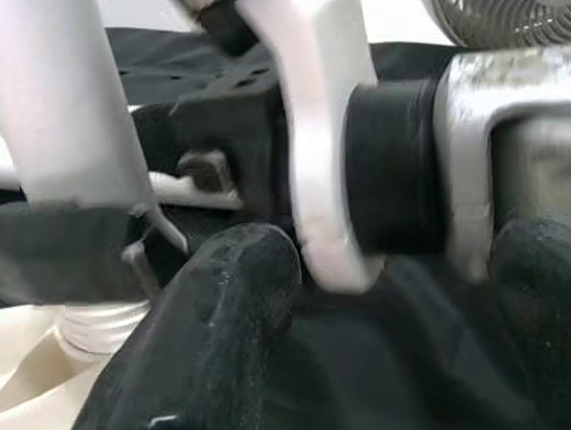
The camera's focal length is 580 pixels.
foreground pick, the surface at 364,223 vs the surface at 231,311:
surface at 231,311
foreground pick, the surface at 55,361 vs the surface at 242,139:
surface at 242,139
the surface at 97,20–the surface at 104,149 distance (m):
0.03
the surface at 9,117 depth value (m):
0.16
distance from the surface at 231,311 to the surface at 364,223 (m):
0.07
the surface at 104,149 depth value (m):
0.16
